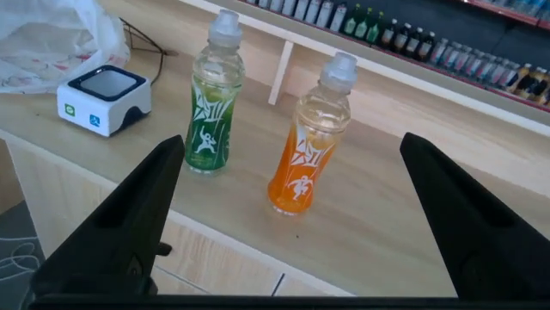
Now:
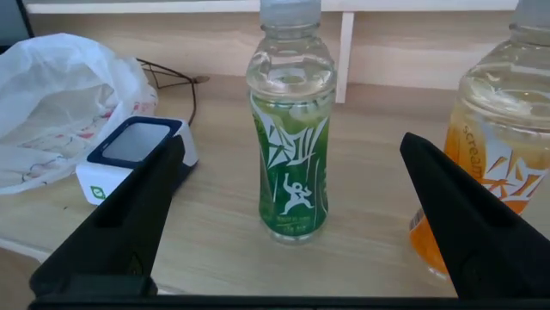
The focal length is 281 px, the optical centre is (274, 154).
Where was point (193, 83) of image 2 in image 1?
[163, 54]
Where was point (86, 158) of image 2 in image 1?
[66, 83]
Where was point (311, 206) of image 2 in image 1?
[214, 151]
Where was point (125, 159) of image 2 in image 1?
[98, 92]
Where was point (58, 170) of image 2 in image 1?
[35, 87]
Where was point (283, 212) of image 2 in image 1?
[196, 151]
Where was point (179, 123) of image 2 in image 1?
[143, 80]
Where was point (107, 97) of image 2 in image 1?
[85, 42]
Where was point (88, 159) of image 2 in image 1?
[69, 85]
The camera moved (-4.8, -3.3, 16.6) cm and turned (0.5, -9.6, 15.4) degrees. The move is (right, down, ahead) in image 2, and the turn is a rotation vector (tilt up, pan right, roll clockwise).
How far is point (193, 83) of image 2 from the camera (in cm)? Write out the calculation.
In image 1: (163, 54)
Lens distortion: small
Corrected for the turn = (163, 54) rotated by (-0.5, 9.6, -15.4) degrees = (194, 87)
Parallax in y = 87 - 83 = 4 px, too small to triangulate
Depth by eye ≈ 65.7 cm
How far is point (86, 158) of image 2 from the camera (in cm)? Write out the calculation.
In image 1: (66, 83)
Lens distortion: small
Corrected for the turn = (66, 83) rotated by (-0.5, 9.6, -15.4) degrees = (122, 139)
Parallax in x = 122 - 86 = 36 px
Pixels from centre = 122 - 274 = -152 px
Depth = (focal length · move right - pixels from centre · move ahead) / parallax = (281 · (-4.8) - (-152) · 16.6) / 36 = (-1348.8 - (-2523.2)) / 36 = 1174.4 / 36 = 32.6 cm
